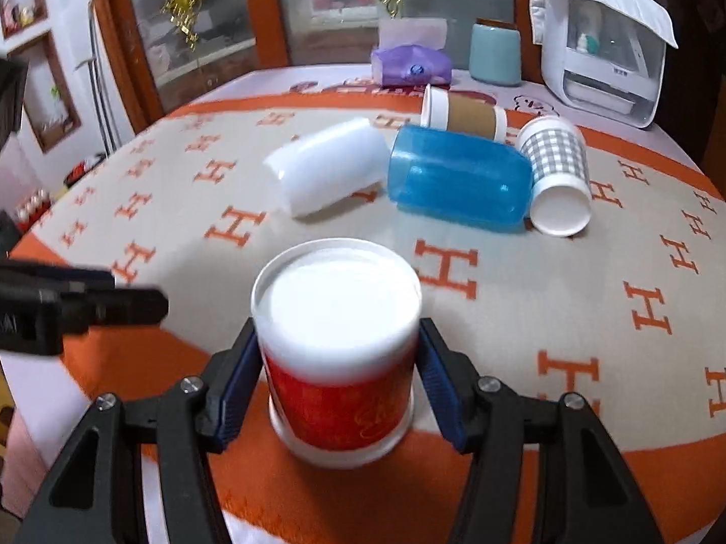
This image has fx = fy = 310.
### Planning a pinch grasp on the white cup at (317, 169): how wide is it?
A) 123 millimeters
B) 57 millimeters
B

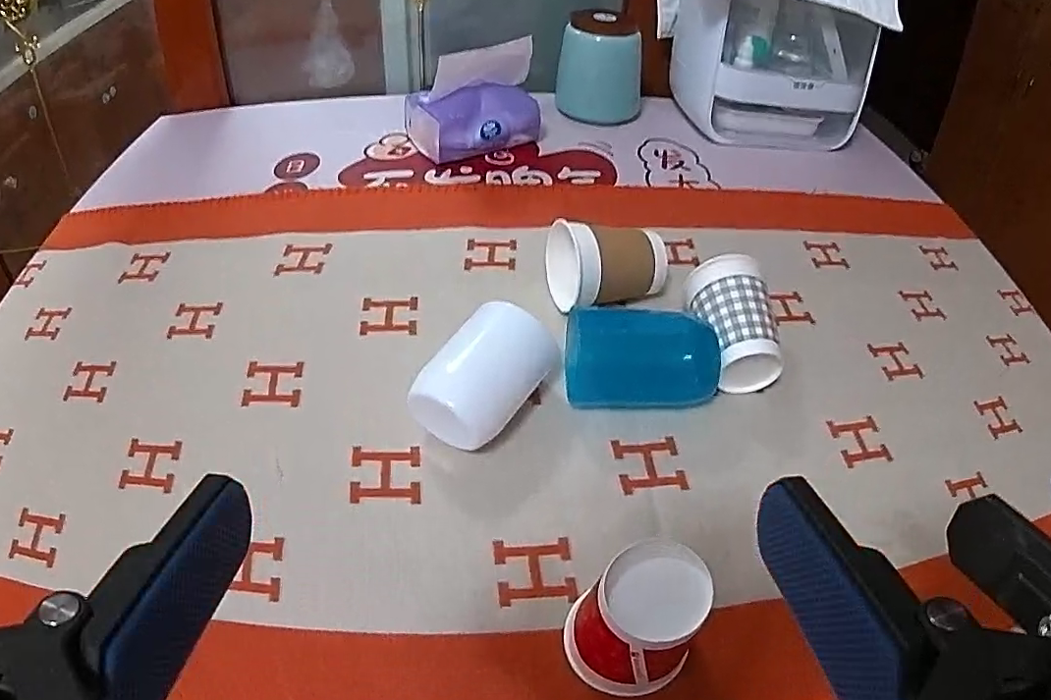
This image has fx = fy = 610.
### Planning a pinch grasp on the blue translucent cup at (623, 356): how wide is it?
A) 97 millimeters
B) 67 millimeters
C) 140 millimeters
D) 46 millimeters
B

